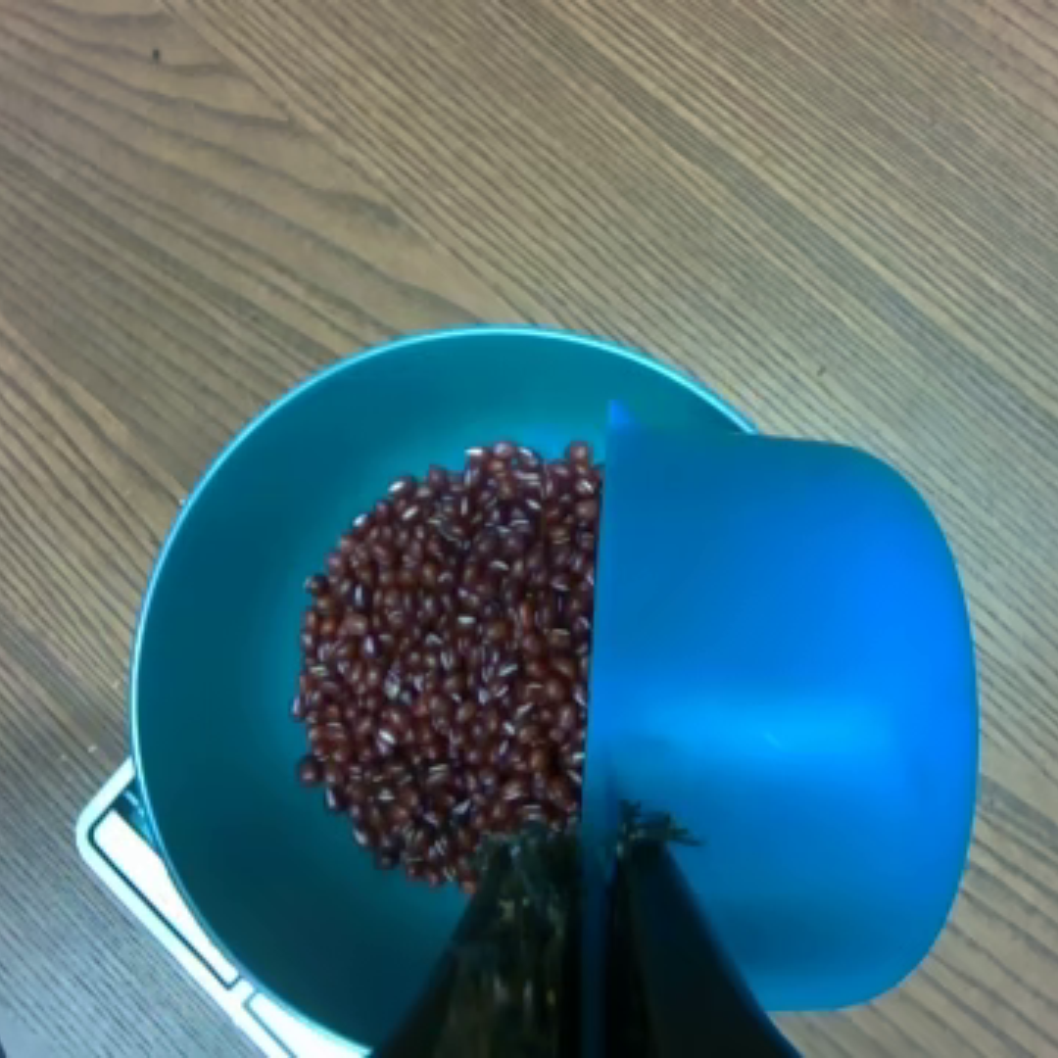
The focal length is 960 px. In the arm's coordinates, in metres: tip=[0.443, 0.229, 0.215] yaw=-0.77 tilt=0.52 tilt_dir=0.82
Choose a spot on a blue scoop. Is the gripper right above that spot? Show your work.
Blue scoop: pixel (780, 706)
Going straight down, the gripper lands at: (621, 693)
Offset right in the image: about 0.017 m
Offset up in the image: about 0.017 m
Image right, in the arm's axes = (cos(yaw), sin(yaw)) = (cos(-0.77), sin(-0.77)) = (0.718, -0.696)
Image up, in the arm's axes = (-sin(yaw), cos(yaw)) = (0.696, 0.718)
Move = offset right * image right + offset up * image up = 0.017 * (0.718, -0.696) + 0.017 * (0.696, 0.718) = (0.024, 0.000) m
Target = tip + move = (0.443, 0.229) + (0.024, 0.000) = (0.467, 0.229) m
Distance to move = sqrt(0.024^2 + 0.000^2) = 0.024 m
Lined up (within 0.02 m)? 0.024 >= 0.02, so no
